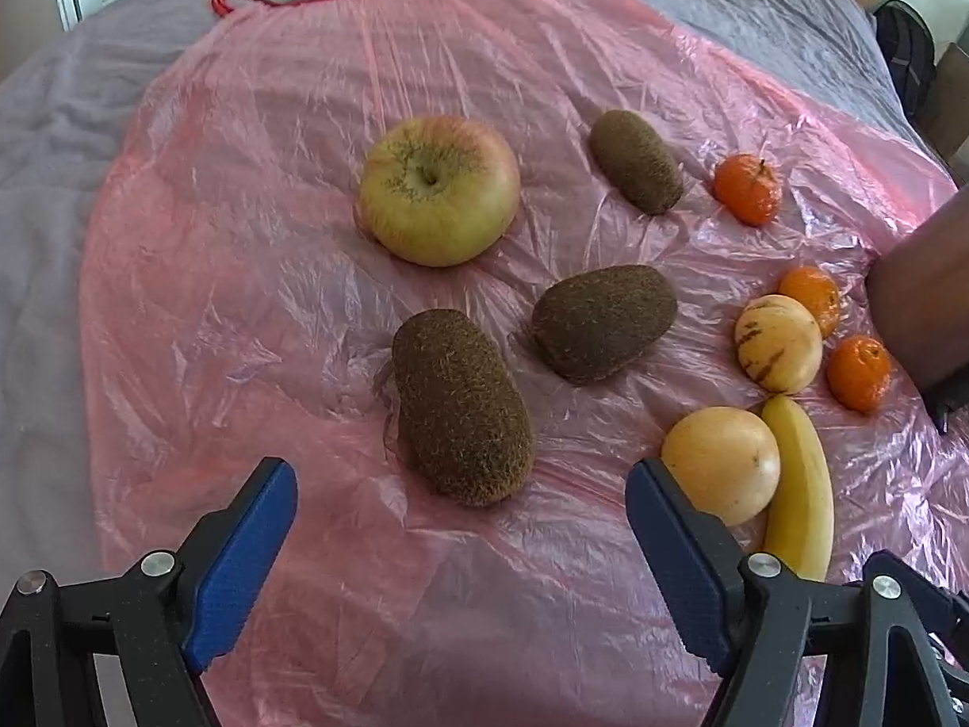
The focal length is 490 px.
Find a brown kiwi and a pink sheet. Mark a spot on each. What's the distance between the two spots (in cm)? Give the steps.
Brown kiwi: at (465, 422), depth ≈ 14.7 cm
Pink sheet: at (430, 662), depth ≈ 11.4 cm
Gap across the image ≈ 6.6 cm
Depth gap = 14.7 - 11.4 = 3.3 cm
Distance = √(gap across the image² + depth gap²) = √(6.6² + 3.3²) = 7.4 cm
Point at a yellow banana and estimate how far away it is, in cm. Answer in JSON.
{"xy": [800, 515], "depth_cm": 16.0}
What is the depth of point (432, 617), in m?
0.122
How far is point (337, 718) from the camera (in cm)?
10.2
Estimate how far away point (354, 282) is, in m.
0.185
